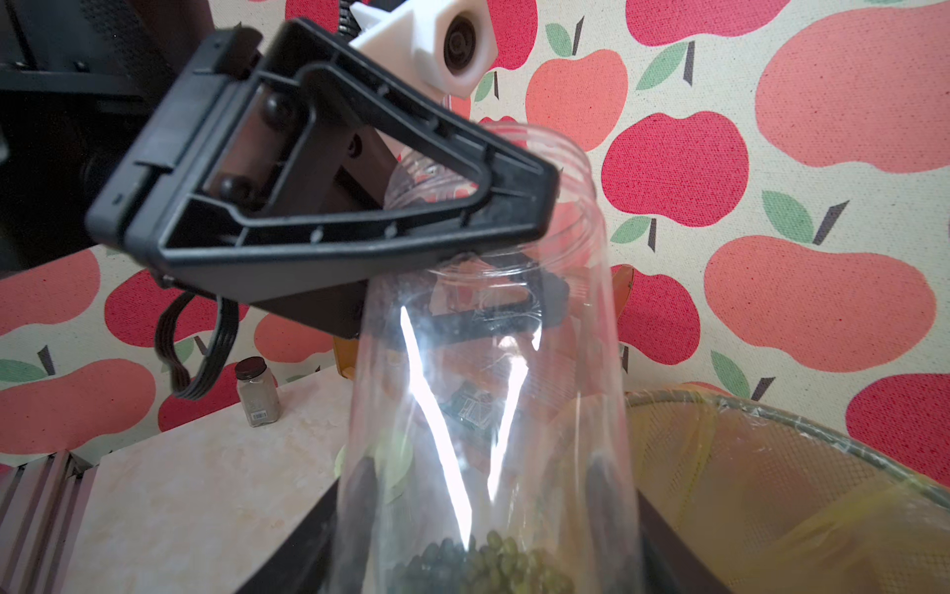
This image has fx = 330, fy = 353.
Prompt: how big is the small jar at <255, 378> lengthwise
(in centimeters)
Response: 11.2 cm

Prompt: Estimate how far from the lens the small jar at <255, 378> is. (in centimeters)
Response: 54.5 cm

